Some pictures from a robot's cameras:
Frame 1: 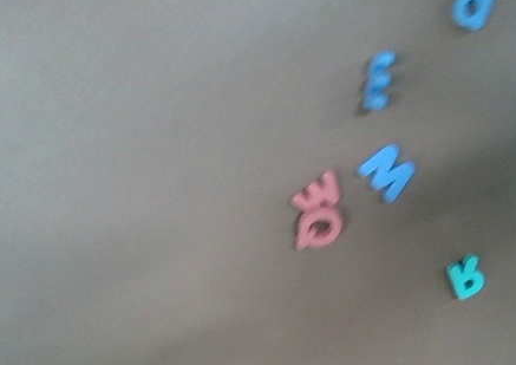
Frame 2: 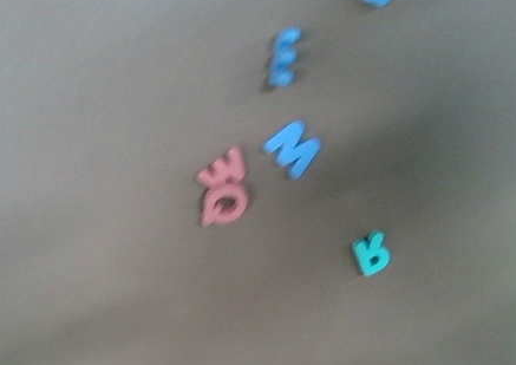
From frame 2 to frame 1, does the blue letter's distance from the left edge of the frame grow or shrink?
Grow
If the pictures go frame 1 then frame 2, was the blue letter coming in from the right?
Yes
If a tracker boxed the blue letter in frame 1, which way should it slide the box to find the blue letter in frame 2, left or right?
Left
